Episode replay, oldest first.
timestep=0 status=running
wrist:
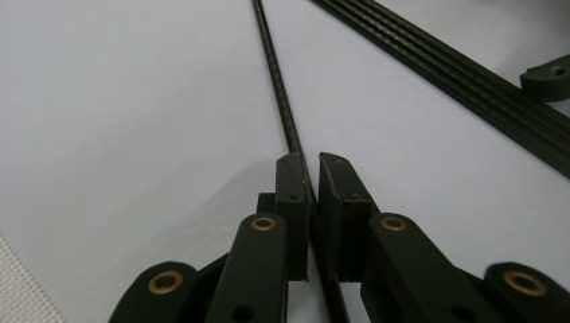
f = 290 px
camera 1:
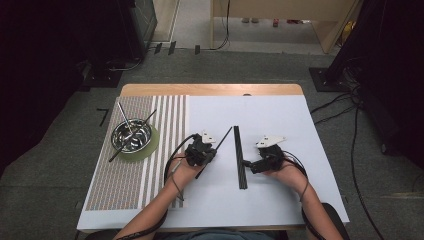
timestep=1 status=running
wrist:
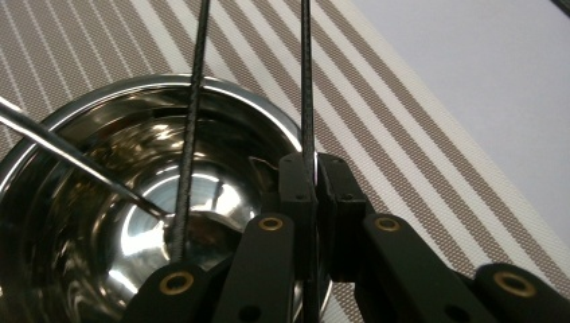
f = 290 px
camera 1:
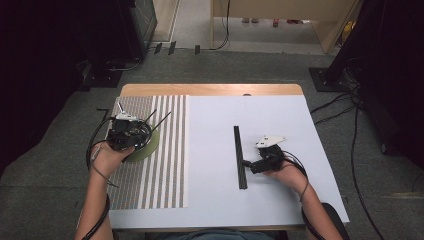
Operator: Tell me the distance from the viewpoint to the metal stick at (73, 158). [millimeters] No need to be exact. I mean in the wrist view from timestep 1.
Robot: approximately 123 mm
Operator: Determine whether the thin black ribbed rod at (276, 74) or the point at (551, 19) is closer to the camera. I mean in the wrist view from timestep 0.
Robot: the thin black ribbed rod at (276, 74)
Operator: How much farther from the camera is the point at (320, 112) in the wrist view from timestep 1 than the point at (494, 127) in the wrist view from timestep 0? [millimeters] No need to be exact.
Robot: 67 mm
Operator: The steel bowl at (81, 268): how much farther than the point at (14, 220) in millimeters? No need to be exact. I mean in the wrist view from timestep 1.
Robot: approximately 23 mm
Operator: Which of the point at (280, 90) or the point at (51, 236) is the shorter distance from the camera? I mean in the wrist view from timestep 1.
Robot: the point at (51, 236)
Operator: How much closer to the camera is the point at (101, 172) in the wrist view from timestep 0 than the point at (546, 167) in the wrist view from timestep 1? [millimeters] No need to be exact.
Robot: 83 mm
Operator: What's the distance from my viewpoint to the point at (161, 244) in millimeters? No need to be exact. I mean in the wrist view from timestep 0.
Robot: approximately 105 mm
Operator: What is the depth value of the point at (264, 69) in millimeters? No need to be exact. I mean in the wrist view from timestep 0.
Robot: approximately 136 mm
